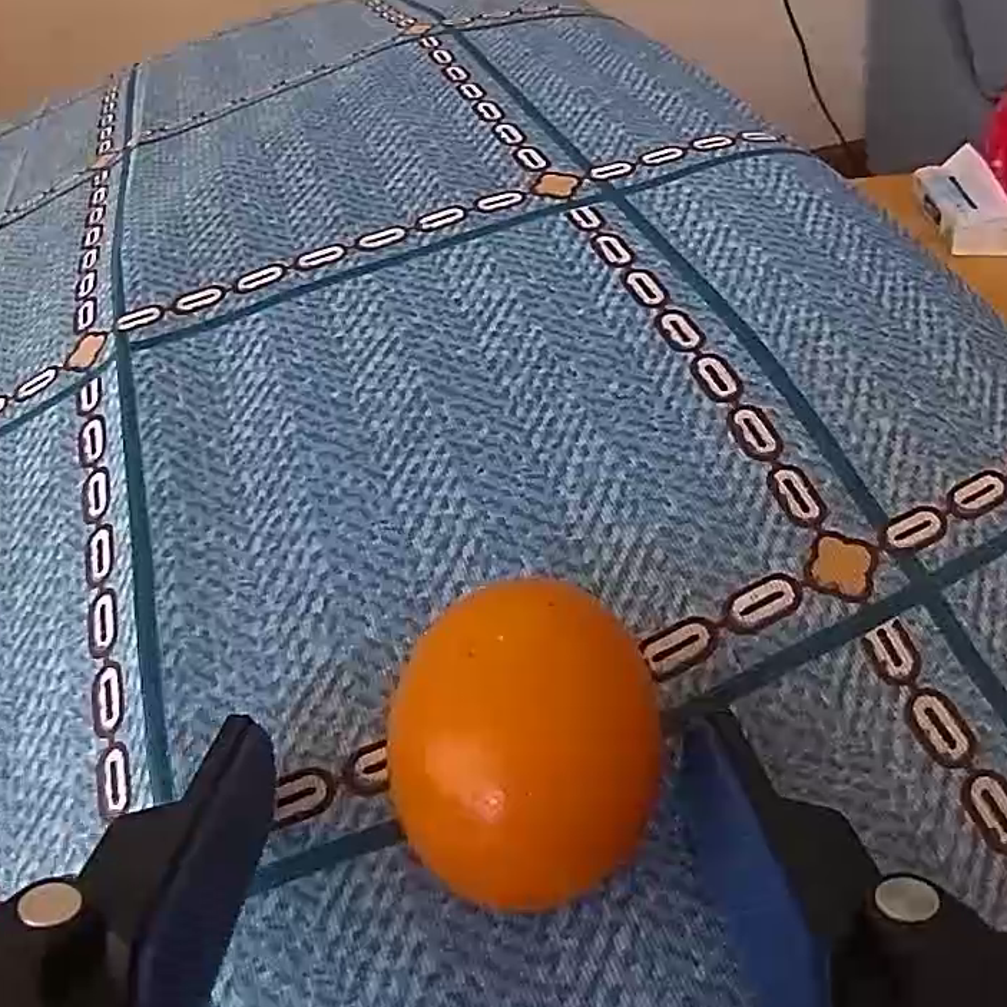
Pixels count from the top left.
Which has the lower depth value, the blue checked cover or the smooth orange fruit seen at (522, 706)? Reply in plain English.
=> The smooth orange fruit, it seems.
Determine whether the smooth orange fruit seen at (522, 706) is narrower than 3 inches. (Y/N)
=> Y
